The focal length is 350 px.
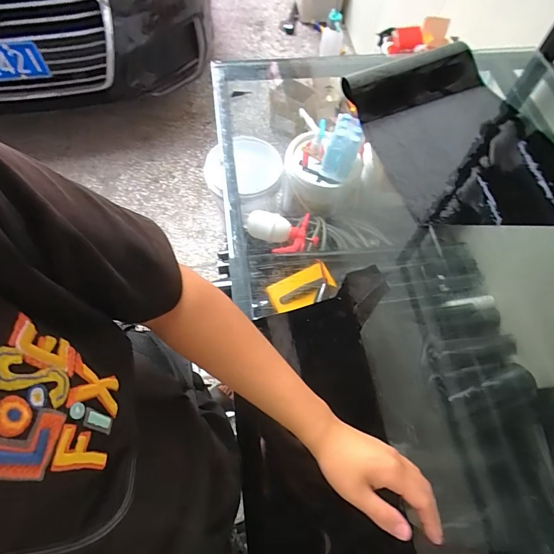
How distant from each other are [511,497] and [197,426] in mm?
1155

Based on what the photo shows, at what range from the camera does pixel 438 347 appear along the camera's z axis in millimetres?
1223

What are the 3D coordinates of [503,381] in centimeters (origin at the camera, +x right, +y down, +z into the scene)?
(68.9, 31.9, 103.0)

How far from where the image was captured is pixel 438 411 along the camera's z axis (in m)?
1.007

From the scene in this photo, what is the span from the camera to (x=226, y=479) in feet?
1.308

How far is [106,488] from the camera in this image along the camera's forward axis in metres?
0.229

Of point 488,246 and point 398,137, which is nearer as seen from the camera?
point 398,137

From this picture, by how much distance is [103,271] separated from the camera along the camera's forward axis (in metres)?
0.260

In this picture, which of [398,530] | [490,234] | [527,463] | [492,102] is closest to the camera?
[398,530]

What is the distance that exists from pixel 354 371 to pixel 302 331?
0.360 ft

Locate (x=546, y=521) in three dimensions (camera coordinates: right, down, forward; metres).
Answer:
(0.788, 0.716, 0.964)

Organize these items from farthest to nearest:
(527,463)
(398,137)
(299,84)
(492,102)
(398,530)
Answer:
1. (299,84)
2. (527,463)
3. (492,102)
4. (398,137)
5. (398,530)

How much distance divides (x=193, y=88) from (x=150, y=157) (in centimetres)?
52.7

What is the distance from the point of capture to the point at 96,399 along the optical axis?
0.758 ft

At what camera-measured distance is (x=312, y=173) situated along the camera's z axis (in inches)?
53.32

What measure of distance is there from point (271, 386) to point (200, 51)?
6.494 ft

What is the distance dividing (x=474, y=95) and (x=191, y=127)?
149.5 centimetres

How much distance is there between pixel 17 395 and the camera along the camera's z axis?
0.181 meters

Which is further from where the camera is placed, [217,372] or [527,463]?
[527,463]

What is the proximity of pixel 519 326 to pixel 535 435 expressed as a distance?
523 mm

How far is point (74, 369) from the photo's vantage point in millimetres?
222

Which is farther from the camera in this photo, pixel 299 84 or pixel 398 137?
pixel 299 84

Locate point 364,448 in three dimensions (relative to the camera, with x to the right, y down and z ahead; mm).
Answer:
(89, 173, 341)
